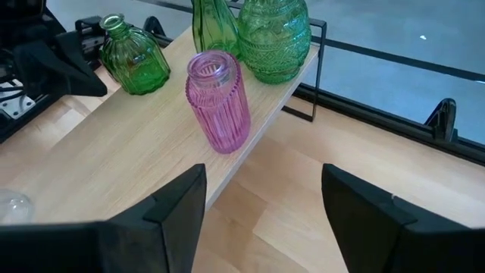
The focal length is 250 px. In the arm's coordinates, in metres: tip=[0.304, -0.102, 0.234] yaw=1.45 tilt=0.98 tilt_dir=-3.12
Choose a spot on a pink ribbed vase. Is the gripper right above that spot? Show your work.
Pink ribbed vase: at (214, 87)
Where the gripper would land: (289, 259)
Error right in the picture: about -0.037 m
Error up in the picture: about 0.087 m
Picture right, in the arm's axes = (cos(yaw), sin(yaw)) = (cos(1.45), sin(1.45)) = (0.121, 0.993)
Picture up, in the arm's axes = (-sin(yaw), cos(yaw)) = (-0.993, 0.121)
Move = error right * picture right + error up * picture up = -0.037 * (0.121, 0.993) + 0.087 * (-0.993, 0.121) = (-0.091, -0.026) m
New position = tip + move = (0.304, -0.102) + (-0.091, -0.026) = (0.213, -0.128) m
Distance to move = sqrt((-0.091)^2 + (-0.026)^2) = 0.095 m
Lined up (within 0.02 m)? 0.095 >= 0.02, so no
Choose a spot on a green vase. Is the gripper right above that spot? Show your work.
Green vase: at (133, 61)
Where the gripper would land: (289, 259)
Error right in the picture: about -0.145 m
Error up in the picture: about 0.175 m
Picture right, in the arm's axes = (cos(yaw), sin(yaw)) = (cos(1.45), sin(1.45)) = (0.121, 0.993)
Picture up, in the arm's axes = (-sin(yaw), cos(yaw)) = (-0.993, 0.121)
Move = error right * picture right + error up * picture up = -0.145 * (0.121, 0.993) + 0.175 * (-0.993, 0.121) = (-0.191, -0.123) m
New position = tip + move = (0.304, -0.102) + (-0.191, -0.123) = (0.113, -0.225) m
Distance to move = sqrt((-0.191)^2 + (-0.123)^2) = 0.227 m
Lined up (within 0.02 m)? 0.227 >= 0.02, so no
